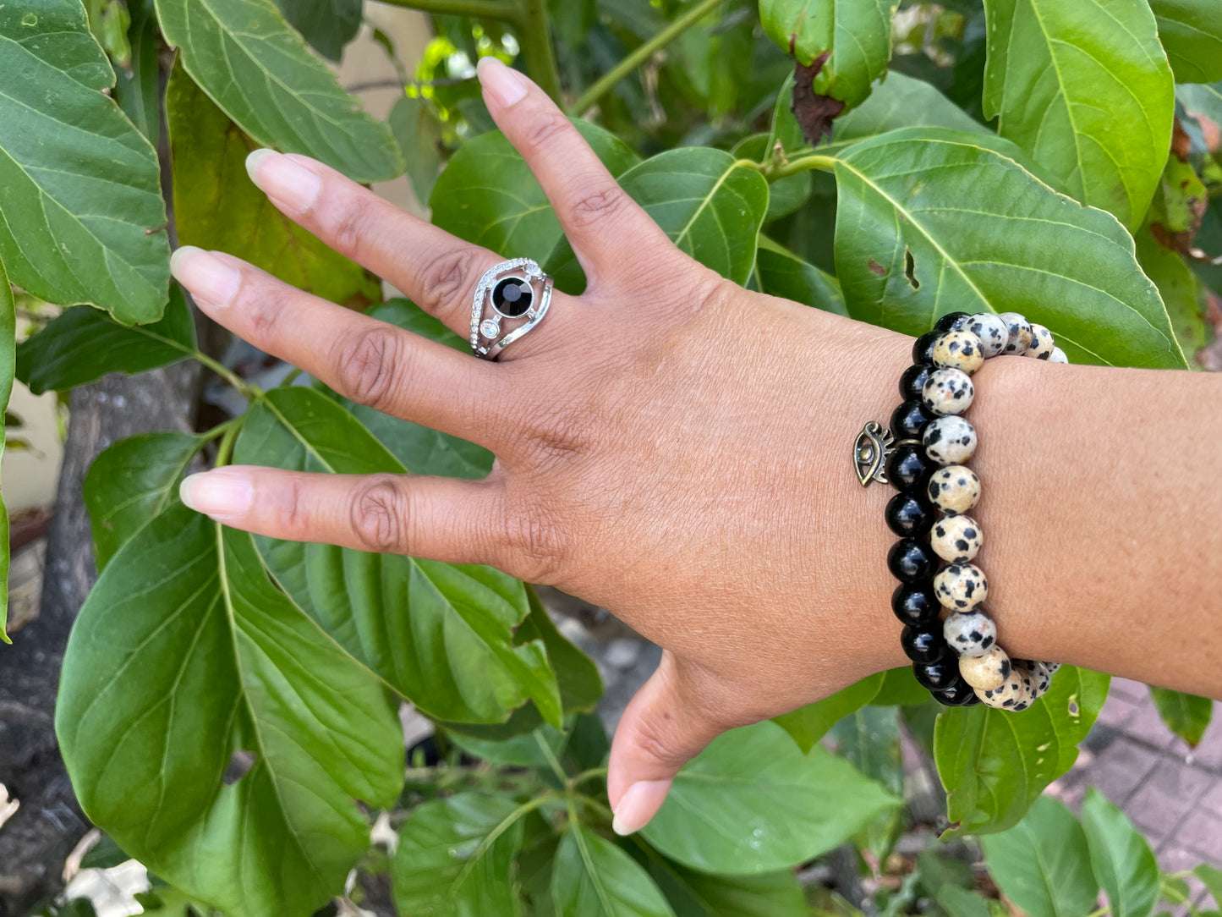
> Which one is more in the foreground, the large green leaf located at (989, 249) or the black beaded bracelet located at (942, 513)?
Looks like the black beaded bracelet.
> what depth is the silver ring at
Its depth is about 247 millimeters.
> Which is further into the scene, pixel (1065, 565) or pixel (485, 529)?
My answer is pixel (485, 529).
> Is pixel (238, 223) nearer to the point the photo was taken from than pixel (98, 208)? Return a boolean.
false
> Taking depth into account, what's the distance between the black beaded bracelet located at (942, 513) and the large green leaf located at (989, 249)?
Around 70 millimeters.
